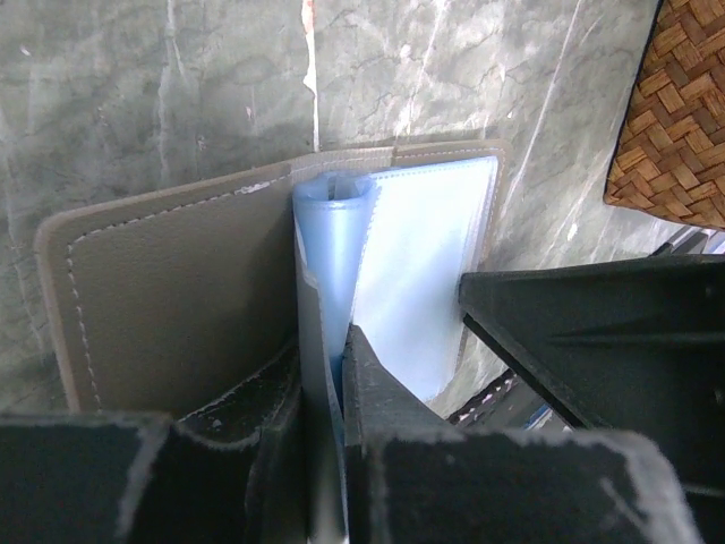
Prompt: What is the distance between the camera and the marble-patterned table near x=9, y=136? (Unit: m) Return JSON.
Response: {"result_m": 0.083}

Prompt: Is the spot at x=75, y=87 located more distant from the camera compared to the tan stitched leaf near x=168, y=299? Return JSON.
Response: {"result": false}

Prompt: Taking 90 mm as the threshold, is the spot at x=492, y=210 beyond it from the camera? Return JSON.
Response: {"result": true}

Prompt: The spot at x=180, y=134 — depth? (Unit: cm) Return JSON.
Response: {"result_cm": 10.4}

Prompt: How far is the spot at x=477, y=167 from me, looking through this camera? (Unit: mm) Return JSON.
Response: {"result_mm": 172}

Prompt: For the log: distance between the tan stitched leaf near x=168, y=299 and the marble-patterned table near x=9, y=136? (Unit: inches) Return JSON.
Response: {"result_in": 1.8}

